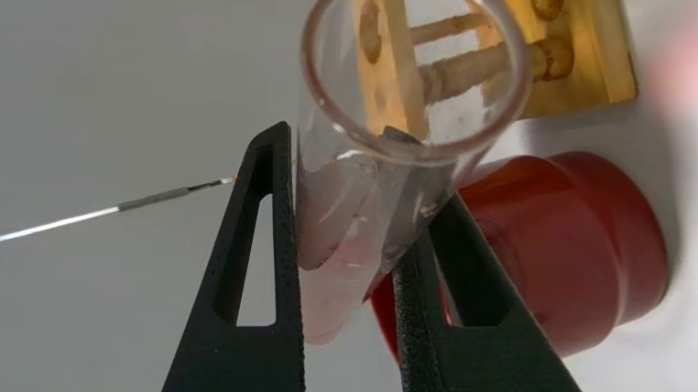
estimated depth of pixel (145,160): 37.7 cm
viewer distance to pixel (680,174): 21.5 cm
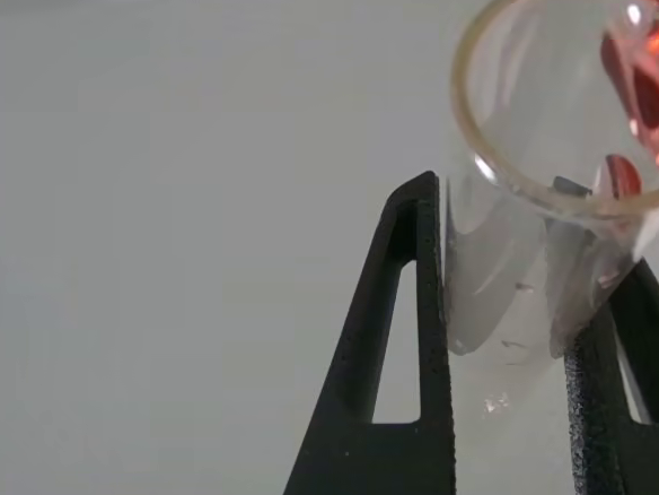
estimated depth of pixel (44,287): 43.2 cm
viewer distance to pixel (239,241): 42.1 cm
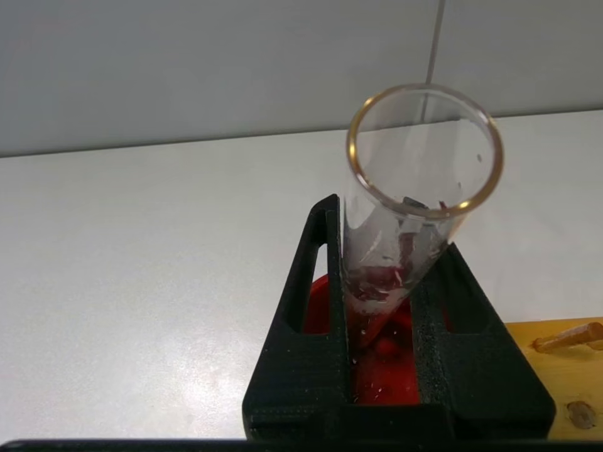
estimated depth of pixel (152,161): 33.9 cm
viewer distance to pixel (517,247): 25.7 cm
